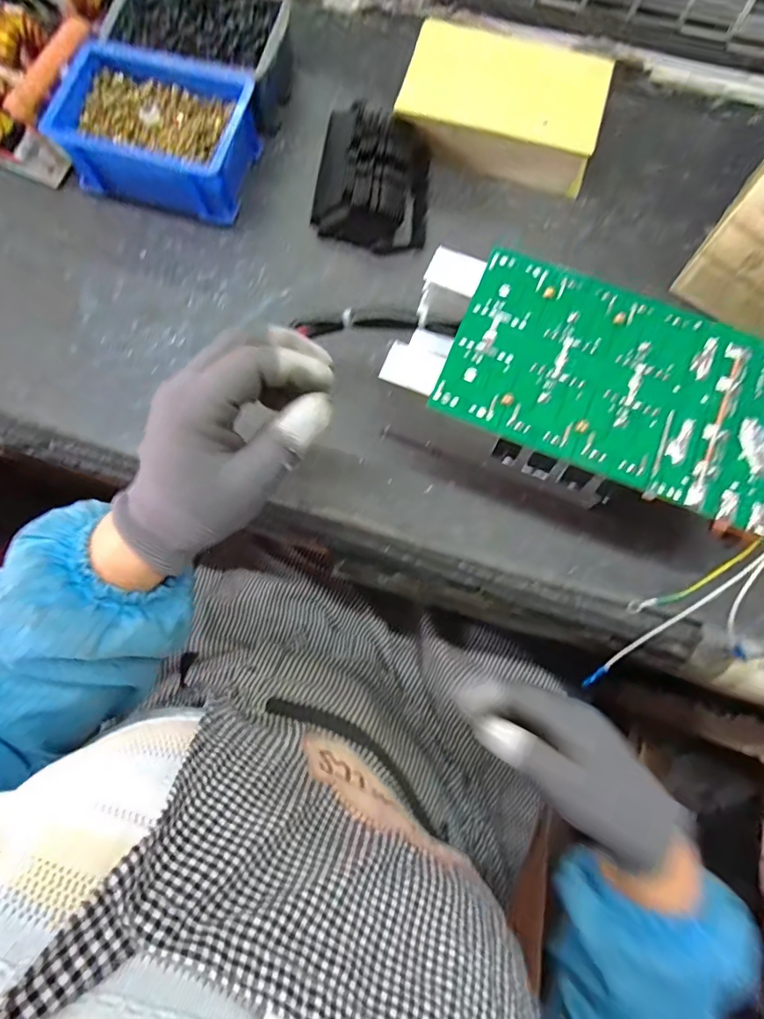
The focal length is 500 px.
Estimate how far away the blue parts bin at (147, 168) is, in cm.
41.8
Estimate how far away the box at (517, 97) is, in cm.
44.0
